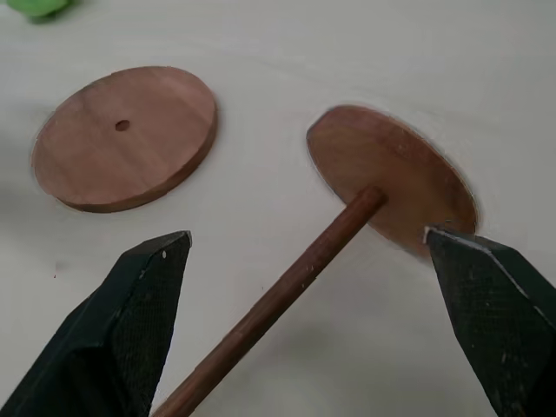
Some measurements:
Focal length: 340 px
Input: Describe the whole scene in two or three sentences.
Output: Two dark gripper fingers reach in from the lower corners over a pale, whitish surface. Between them, a reddish-brown rod runs diagonally up to a round brown disc, and a separate brown disc with a small hole in its middle lies at the upper left. Part of a green object shows at the top left edge.
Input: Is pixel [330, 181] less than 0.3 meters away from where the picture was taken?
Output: Yes
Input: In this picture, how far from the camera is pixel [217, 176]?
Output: Depth: 0.243 meters.
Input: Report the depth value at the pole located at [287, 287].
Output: 0.142 meters from the camera.
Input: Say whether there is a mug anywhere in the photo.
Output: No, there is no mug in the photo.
